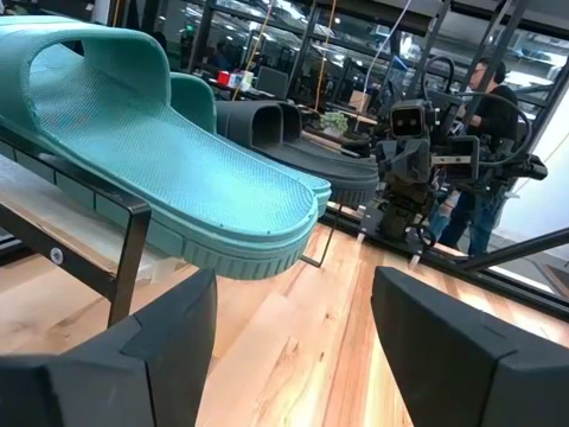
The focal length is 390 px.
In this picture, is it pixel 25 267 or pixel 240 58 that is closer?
pixel 25 267

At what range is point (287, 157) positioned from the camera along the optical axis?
369mm

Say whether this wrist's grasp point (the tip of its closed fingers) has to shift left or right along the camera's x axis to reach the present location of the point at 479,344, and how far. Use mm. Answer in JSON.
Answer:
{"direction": "right", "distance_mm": 28}

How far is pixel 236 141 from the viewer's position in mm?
353

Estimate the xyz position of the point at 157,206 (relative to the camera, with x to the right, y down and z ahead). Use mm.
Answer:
(-58, -3, 170)

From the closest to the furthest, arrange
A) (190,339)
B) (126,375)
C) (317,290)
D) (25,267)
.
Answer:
(126,375), (190,339), (25,267), (317,290)

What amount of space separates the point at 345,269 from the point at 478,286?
0.967 feet

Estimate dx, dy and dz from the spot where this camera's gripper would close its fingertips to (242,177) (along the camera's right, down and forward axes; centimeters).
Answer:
(-2.7, -4.0, 10.4)

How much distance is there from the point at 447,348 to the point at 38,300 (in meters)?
0.358

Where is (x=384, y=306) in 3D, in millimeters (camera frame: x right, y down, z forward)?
(25, 24, 98)

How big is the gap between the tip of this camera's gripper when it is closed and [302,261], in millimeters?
475

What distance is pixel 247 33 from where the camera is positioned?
4.736 m

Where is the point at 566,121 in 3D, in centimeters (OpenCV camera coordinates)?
(306.2, -100.2, 433.2)

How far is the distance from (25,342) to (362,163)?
0.365m

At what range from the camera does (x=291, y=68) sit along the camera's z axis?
4.784 meters

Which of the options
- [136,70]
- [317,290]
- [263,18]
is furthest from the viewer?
[263,18]

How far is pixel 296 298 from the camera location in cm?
47.8

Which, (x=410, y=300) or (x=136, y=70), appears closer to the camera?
(x=410, y=300)

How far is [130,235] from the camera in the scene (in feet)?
0.478

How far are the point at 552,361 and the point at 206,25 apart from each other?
5362 mm

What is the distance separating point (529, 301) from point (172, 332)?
81.3 cm

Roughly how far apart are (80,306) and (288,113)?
311 mm

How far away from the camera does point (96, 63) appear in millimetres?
240

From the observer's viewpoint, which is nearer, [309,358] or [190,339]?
[190,339]

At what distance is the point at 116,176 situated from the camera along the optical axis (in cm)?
17.1

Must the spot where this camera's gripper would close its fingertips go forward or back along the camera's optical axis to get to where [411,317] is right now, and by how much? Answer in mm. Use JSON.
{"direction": "back", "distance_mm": 25}

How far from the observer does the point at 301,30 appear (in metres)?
4.665
